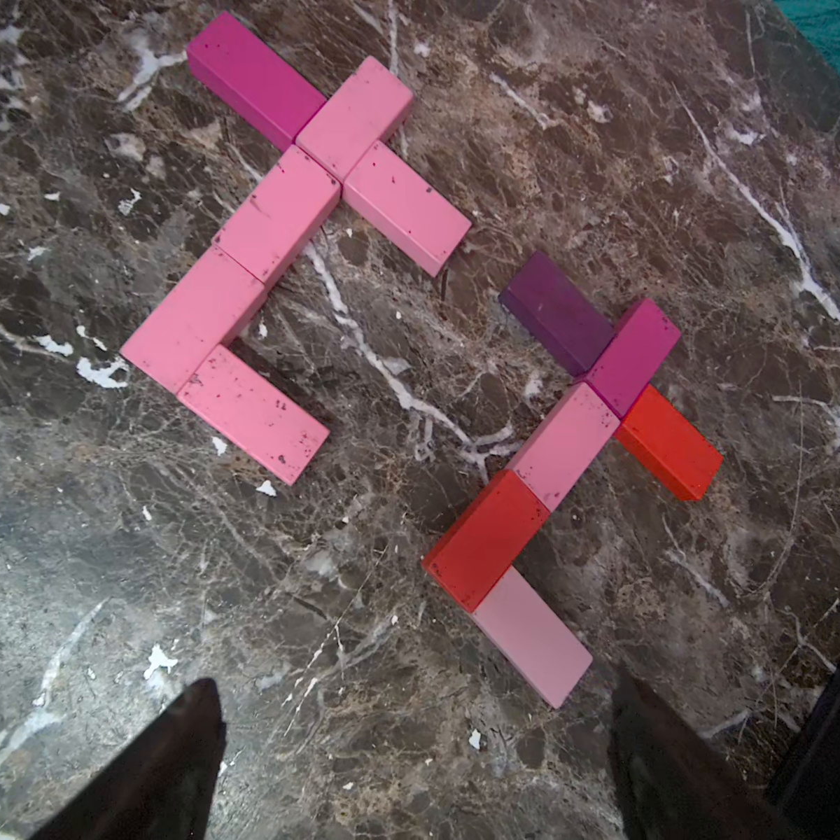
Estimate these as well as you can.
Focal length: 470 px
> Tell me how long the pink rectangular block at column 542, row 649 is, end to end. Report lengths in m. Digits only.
0.059
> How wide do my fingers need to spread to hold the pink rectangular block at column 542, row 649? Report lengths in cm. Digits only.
3.0
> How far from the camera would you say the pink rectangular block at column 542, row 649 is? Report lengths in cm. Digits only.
22.5
